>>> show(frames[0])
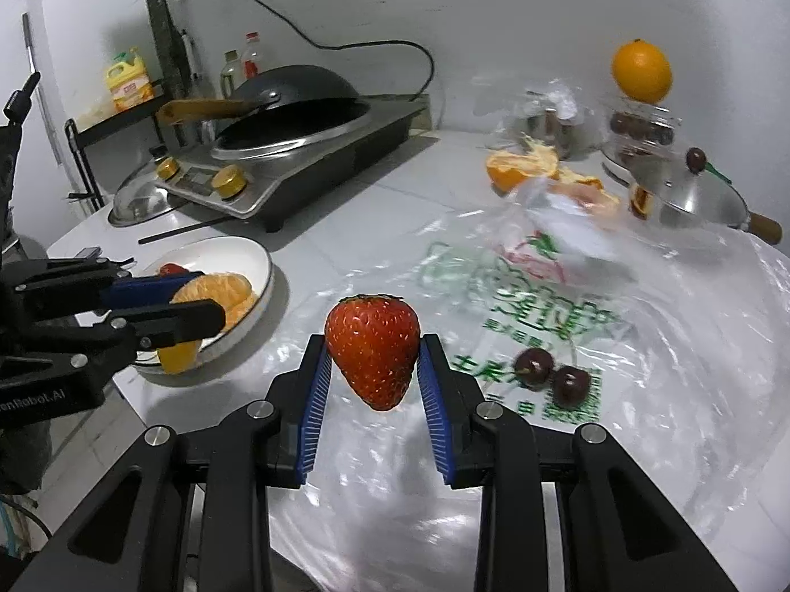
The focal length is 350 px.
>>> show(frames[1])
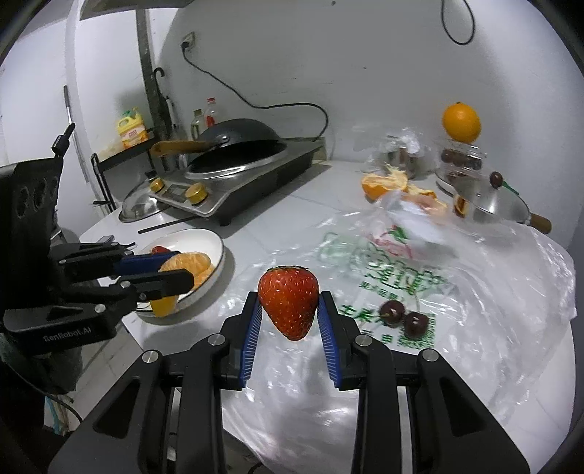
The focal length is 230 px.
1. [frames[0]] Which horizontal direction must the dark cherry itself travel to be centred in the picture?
left
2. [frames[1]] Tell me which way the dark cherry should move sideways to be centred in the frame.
left
